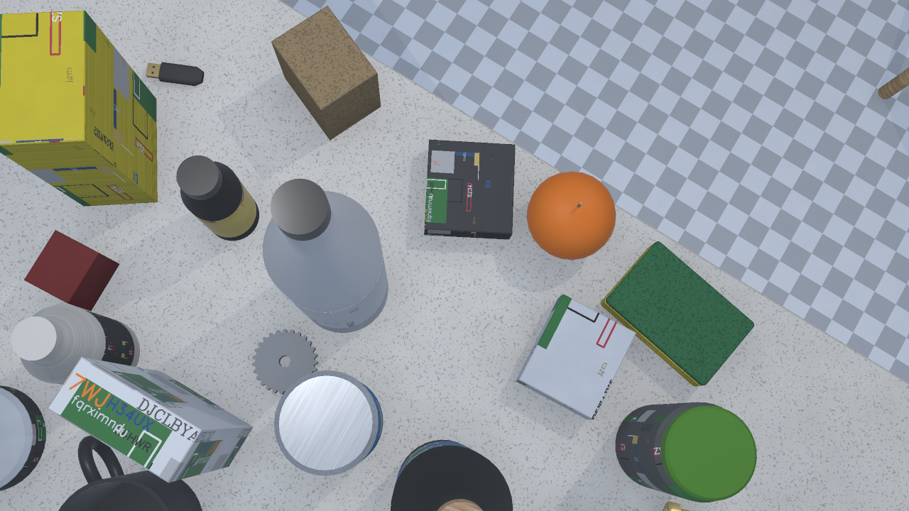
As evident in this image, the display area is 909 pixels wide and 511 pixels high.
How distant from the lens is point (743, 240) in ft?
5.737

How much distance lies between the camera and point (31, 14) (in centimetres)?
60.9

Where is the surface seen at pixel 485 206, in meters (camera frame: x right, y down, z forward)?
(0.026, -0.042, 0.753)

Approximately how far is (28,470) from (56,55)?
0.332 metres

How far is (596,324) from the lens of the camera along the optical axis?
2.417 feet

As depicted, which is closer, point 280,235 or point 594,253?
point 280,235

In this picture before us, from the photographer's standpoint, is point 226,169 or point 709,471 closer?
point 709,471

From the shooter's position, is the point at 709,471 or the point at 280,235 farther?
the point at 709,471

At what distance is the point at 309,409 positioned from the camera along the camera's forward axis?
63.4 centimetres

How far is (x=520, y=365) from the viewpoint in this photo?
75.6 cm

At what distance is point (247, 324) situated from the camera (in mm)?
752

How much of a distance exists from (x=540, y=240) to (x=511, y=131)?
106.1cm

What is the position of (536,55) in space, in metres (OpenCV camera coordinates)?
(0.165, -0.404, 1.798)

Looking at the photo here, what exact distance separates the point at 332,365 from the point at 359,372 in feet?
0.077

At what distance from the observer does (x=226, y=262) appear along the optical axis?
760 millimetres

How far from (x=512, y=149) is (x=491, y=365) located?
18.5 centimetres

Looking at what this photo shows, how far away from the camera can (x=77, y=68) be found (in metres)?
0.604
